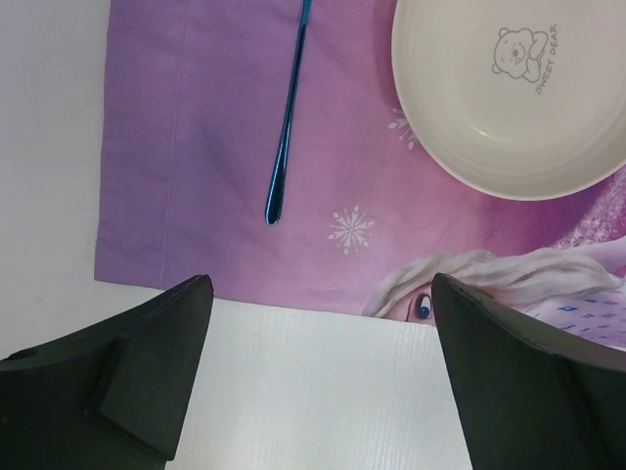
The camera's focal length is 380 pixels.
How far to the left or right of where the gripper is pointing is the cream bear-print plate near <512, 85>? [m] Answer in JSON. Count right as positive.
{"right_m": 0.134}

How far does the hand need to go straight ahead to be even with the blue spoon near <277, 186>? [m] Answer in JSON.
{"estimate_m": 0.123}

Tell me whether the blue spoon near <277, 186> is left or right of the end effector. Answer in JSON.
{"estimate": "left"}

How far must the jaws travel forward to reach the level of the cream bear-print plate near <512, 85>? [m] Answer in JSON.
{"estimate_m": 0.172}

